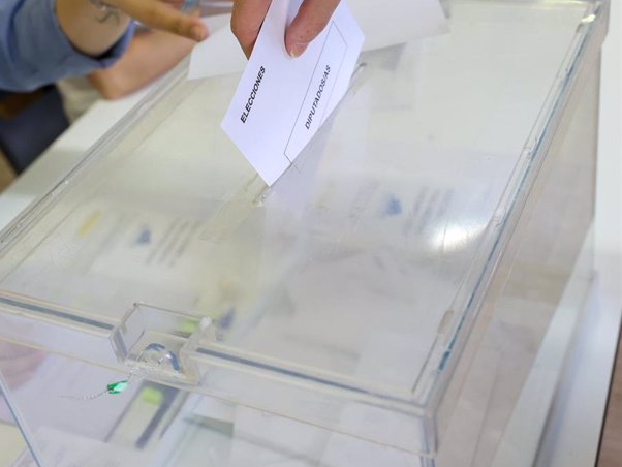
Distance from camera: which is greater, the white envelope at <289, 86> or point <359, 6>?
Point <359, 6>

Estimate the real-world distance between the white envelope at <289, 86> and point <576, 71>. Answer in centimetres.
21.7 centimeters

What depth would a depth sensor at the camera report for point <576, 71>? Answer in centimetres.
89.3 centimeters

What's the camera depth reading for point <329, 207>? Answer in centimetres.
81.8 centimeters

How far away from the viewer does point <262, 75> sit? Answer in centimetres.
79.0 centimeters

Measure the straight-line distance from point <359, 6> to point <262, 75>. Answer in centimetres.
19.7 centimeters

